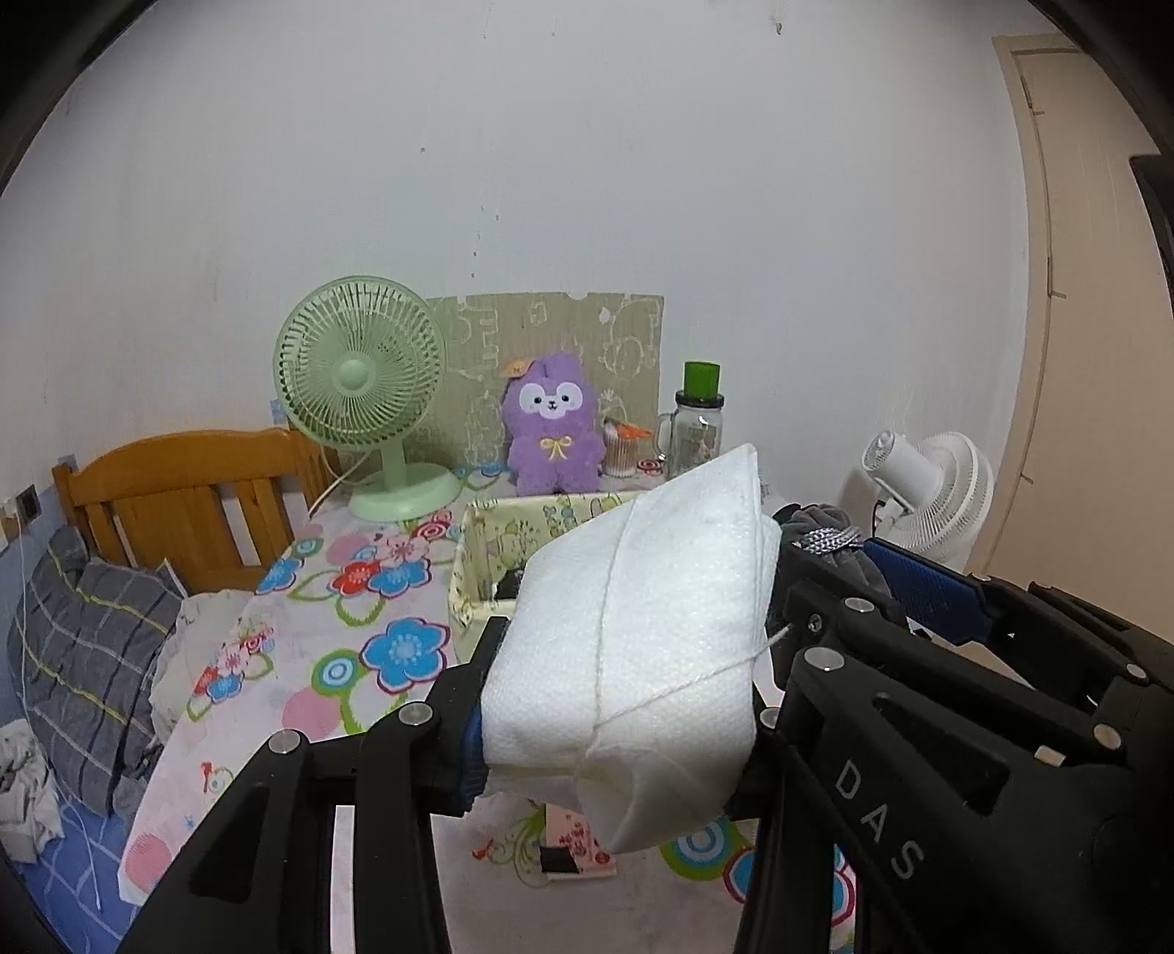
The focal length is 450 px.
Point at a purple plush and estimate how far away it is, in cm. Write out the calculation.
Pixel: (548, 409)
Edges: (509, 430), (595, 420)
Apparent size = √((595 − 509)² + (430 − 420)²) = 87 px
True size ≈ 12.4 cm
Depth = focal length × true size ÷ apparent size = 450 × 12.4 ÷ 87 = 64.1 cm
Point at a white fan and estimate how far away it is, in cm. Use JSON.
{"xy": [939, 485], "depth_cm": 66.5}
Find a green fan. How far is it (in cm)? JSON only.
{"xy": [360, 349], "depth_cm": 42.9}
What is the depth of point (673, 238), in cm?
62.0
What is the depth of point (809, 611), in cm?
9.8
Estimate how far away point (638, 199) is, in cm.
58.2
